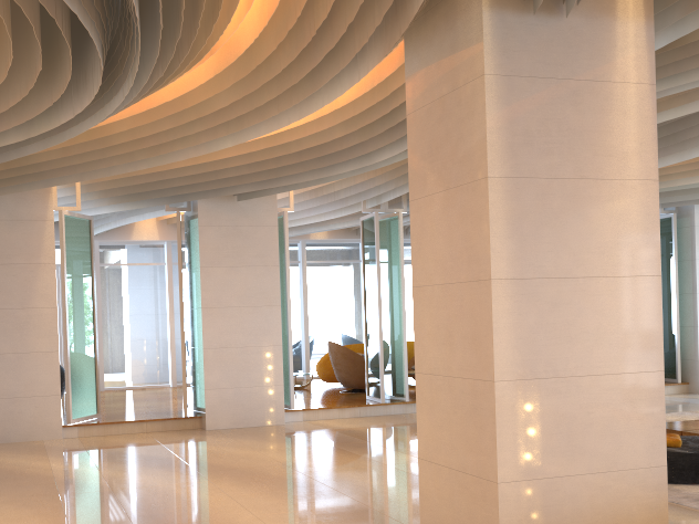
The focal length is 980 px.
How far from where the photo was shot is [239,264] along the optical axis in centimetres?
1526

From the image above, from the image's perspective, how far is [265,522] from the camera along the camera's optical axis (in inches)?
315

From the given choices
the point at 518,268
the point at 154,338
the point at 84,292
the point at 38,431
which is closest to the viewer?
the point at 518,268

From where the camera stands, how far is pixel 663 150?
1265 centimetres

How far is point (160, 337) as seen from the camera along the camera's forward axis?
882 inches

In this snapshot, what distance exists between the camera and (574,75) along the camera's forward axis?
625cm

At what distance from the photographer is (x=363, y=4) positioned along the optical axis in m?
7.00

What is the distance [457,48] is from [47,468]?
304 inches

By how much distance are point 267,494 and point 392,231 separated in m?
8.17

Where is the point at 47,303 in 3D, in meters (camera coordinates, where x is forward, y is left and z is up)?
(14.57, 4.45, -0.62)

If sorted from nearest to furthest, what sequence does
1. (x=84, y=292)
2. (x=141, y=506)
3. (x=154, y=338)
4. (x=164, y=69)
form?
(x=164, y=69) < (x=141, y=506) < (x=84, y=292) < (x=154, y=338)

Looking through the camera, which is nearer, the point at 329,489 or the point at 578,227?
the point at 578,227

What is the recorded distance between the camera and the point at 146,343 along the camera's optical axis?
22284mm

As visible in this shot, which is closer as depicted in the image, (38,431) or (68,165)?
(68,165)

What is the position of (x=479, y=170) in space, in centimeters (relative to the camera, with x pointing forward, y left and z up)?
(611, -81, 56)

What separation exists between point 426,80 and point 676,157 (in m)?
6.83

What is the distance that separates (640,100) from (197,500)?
17.7ft

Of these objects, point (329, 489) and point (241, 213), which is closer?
point (329, 489)

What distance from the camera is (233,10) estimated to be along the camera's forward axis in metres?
7.32

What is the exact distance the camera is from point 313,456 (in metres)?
11.7

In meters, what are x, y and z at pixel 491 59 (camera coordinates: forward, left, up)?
(6.07, -0.87, 1.23)

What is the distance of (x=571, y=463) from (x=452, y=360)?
1025 mm

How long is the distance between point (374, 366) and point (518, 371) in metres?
10.7
